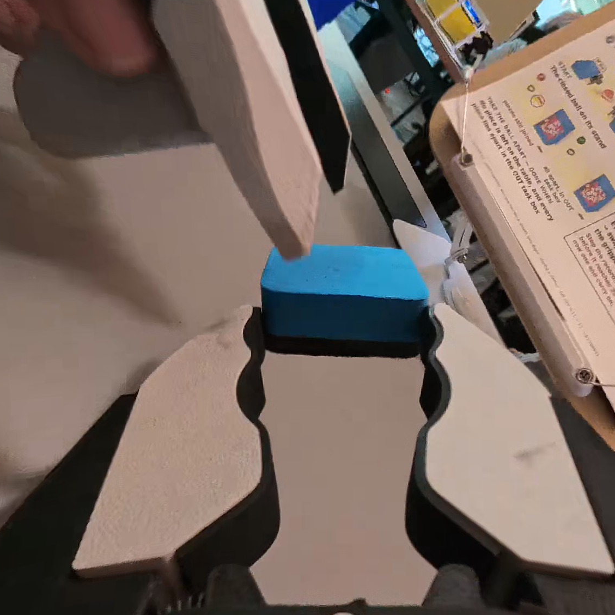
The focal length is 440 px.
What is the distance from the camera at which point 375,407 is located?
28.6 centimetres

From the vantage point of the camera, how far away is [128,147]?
10.1 cm

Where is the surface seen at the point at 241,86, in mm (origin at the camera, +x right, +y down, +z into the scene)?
(-12, -41, 86)

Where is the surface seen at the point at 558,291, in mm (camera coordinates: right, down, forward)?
(191, -12, 317)

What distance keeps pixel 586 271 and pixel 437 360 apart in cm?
29.0

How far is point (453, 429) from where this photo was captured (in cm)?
8.0

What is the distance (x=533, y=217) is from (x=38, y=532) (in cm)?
36.0

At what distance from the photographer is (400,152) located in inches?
24.52

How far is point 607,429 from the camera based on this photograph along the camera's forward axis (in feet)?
0.987

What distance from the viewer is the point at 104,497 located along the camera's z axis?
0.071m

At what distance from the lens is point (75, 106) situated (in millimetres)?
102

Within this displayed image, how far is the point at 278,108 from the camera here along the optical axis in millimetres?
92

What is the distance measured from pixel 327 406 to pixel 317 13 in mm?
384

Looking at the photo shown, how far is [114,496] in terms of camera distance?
7.2 centimetres

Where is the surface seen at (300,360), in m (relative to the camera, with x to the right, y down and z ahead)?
(-0.002, 0.032, 0.259)
